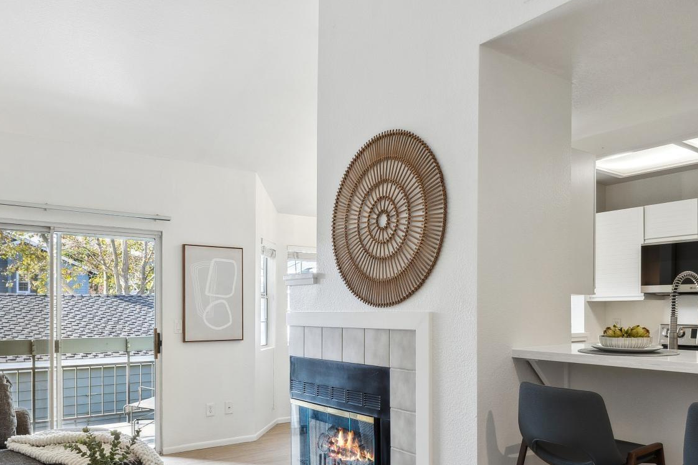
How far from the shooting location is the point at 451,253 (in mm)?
2547

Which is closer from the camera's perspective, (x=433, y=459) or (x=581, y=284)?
(x=433, y=459)

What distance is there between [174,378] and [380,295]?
8.97 feet

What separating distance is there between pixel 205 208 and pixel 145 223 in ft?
1.90

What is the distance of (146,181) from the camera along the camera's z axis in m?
4.94

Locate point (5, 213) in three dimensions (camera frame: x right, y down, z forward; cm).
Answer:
(-258, -14, 428)

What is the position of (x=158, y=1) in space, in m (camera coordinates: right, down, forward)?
(-1.15, -1.37, 3.61)

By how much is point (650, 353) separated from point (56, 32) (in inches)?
145

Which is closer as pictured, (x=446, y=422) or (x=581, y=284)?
(x=446, y=422)

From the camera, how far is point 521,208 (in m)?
2.61

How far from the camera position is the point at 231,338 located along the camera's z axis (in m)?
5.23

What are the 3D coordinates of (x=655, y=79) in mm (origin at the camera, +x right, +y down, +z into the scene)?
(1455, -711, 2941)

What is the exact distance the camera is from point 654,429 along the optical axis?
2.32 metres

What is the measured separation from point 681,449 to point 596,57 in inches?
66.1

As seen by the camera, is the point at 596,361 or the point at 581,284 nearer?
the point at 596,361

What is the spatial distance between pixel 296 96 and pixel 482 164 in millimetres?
2550

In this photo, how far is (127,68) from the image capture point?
407 centimetres

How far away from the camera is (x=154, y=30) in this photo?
3.83 metres

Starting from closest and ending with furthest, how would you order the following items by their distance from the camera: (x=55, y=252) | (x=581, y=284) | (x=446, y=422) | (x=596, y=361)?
(x=596, y=361) → (x=446, y=422) → (x=581, y=284) → (x=55, y=252)

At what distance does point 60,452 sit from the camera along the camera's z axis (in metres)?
2.75

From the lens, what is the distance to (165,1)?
362cm

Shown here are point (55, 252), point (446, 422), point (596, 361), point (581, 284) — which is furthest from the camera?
point (55, 252)

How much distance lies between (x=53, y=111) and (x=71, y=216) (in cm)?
80
